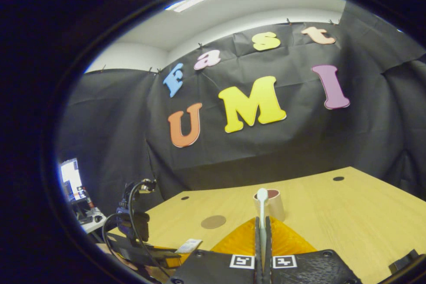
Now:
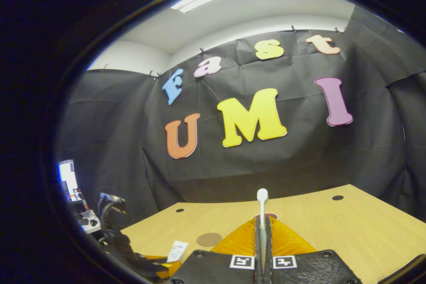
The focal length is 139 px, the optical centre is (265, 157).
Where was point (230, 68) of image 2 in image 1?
[229, 60]
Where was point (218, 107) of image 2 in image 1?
[219, 95]
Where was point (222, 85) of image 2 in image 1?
[222, 76]
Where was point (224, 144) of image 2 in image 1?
[227, 130]
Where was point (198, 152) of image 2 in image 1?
[201, 140]
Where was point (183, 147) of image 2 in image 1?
[186, 136]
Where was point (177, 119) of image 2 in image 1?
[179, 110]
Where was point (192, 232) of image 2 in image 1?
[198, 218]
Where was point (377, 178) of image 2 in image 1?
[377, 160]
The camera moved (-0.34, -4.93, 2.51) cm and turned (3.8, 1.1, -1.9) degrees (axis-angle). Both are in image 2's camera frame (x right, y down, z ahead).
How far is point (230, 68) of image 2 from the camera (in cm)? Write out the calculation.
In image 1: (229, 60)
Lens distortion: too large to triangulate
Depth: about 71.7 cm
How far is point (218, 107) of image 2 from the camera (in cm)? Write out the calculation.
In image 1: (219, 95)
Lens distortion: too large to triangulate
Depth: about 72.7 cm
